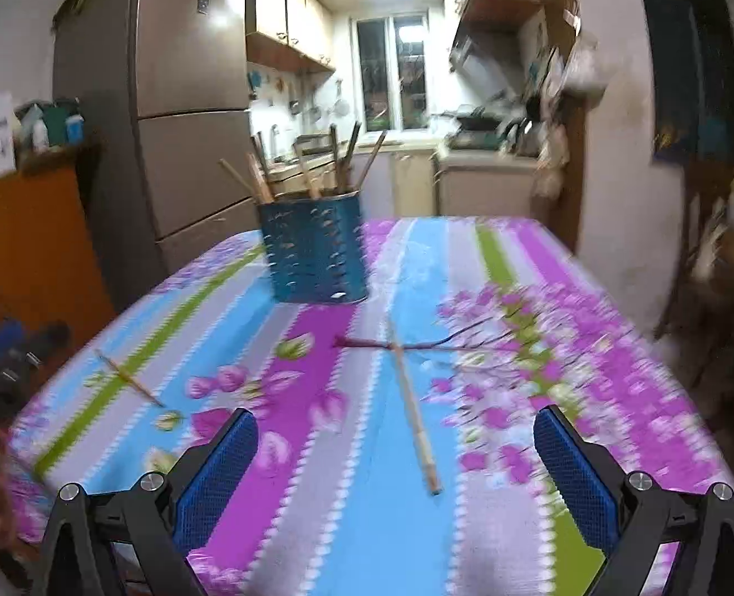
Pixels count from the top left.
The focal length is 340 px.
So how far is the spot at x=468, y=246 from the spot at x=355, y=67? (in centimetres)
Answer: It comes to 325.6 cm.
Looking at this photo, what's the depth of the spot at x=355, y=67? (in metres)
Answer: 2.919 m or so.
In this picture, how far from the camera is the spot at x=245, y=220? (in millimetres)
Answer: Estimated at 1214 mm.
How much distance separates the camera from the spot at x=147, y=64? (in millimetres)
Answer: Depth: 629 mm.
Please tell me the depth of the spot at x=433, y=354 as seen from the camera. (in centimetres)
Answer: Looks like 32.9 cm.
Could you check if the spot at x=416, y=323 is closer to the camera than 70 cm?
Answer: Yep.
